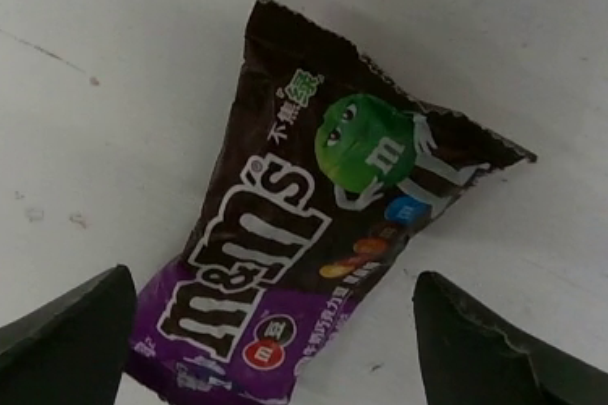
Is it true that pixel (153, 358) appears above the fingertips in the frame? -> No.
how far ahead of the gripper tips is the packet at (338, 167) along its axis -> The packet at (338, 167) is 0.4 in ahead.
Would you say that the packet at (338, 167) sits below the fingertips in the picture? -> No.
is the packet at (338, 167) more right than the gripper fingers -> yes
